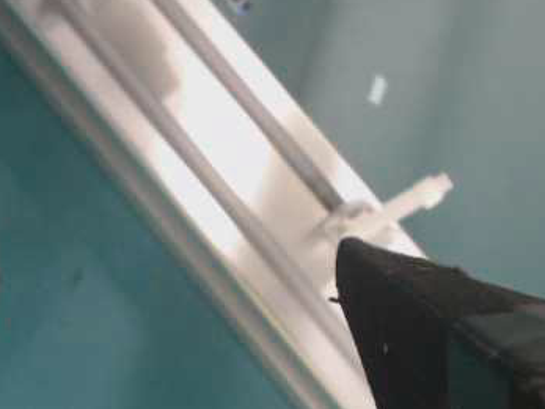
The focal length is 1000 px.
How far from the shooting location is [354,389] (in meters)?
0.31

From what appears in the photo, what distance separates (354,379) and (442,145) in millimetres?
113

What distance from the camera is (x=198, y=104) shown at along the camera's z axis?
1.065ft

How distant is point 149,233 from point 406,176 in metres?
0.10

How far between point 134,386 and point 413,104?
156 mm

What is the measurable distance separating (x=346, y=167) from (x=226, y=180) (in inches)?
1.62

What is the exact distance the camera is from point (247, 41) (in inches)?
14.58

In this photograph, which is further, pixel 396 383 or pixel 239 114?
pixel 239 114

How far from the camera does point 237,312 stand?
322 mm

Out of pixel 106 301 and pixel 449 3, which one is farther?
pixel 449 3

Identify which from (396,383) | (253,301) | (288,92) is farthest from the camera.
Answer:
(288,92)

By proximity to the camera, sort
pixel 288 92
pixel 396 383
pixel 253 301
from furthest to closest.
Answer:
pixel 288 92, pixel 253 301, pixel 396 383

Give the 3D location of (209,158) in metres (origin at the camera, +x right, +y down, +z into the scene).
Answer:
(-0.020, -0.015, 0.319)

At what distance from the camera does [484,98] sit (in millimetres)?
401

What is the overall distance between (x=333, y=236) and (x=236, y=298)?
3.7 cm

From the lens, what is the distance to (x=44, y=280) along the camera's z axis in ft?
1.02

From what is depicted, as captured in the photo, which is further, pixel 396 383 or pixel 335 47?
pixel 335 47

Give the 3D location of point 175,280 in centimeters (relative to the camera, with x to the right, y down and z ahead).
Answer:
(-3.2, 2.5, 32.8)

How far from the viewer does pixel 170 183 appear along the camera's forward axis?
1.018 ft

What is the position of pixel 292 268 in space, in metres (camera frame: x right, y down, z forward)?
(0.006, 0.020, 0.317)

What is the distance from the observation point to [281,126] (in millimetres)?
332

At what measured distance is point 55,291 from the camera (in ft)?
1.02
